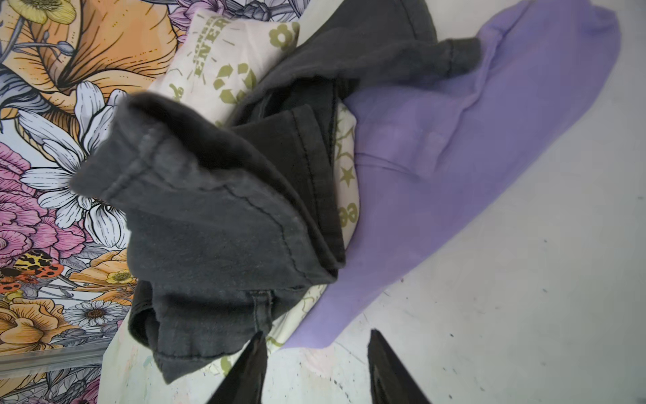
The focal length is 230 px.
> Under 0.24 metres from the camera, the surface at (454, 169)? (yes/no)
Yes
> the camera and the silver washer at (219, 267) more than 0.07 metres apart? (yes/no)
Silver washer not found
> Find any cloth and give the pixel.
(455, 140)
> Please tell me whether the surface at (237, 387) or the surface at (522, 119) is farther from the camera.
surface at (522, 119)
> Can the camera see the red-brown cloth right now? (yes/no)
No
